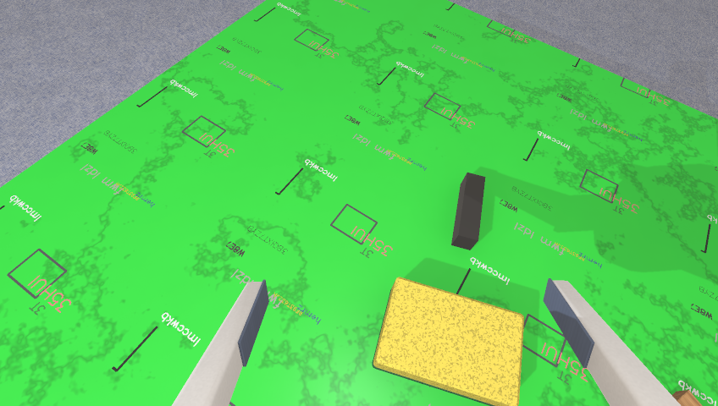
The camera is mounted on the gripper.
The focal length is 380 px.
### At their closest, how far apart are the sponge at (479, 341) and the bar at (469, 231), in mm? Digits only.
49

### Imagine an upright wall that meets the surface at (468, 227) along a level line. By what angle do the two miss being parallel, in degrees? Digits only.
90

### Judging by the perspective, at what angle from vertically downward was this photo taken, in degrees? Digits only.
30

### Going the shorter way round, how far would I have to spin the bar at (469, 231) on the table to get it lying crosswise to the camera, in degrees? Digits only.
75

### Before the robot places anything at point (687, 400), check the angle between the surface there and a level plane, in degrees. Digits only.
1

